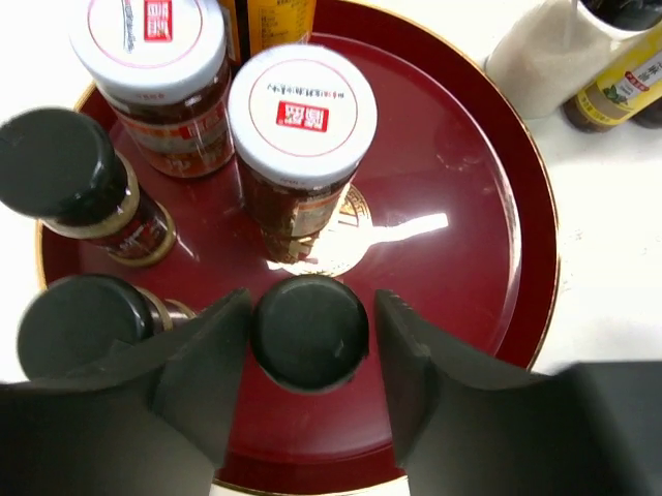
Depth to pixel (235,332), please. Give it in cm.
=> About 13.1 centimeters.
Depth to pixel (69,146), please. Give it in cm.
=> About 13.7 centimeters.
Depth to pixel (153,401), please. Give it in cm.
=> About 7.0 centimeters.
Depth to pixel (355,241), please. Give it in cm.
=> About 25.6 centimeters.
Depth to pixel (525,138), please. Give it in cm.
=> About 26.2 centimeters.
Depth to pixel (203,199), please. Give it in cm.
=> About 24.8 centimeters.
